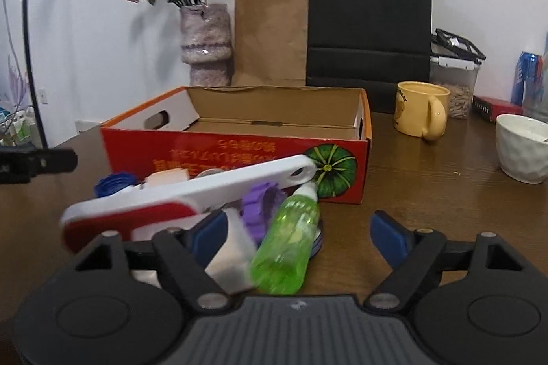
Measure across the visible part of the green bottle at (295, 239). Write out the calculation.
Physical span ≈ 3.2 cm
Endpoints: (267, 230), (313, 245)
Apparent span = √((313 − 267)² + (245 − 230)²) = 48 px
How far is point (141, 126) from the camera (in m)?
0.392
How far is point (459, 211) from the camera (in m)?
0.269
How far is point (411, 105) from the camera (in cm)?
44.8
